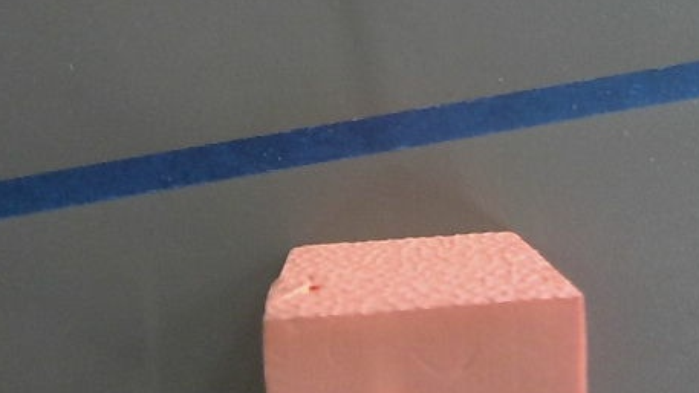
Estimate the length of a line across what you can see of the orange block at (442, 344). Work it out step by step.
True size ~ 5.8 cm
Endpoints: (265, 344), (585, 344)
Size in pixels = 585 - 265 = 320 px
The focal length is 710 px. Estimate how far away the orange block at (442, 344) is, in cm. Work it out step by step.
Depth = focal length * true size / size in pixels = 710 * 5.8 / 320 = 12.9 cm
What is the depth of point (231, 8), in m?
0.18
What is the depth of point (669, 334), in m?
0.19
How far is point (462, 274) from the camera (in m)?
0.15
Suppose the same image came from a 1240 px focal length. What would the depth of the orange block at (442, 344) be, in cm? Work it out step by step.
Depth = focal length * true size / size in pixels = 1240 * 5.8 / 320 = 22.5 cm
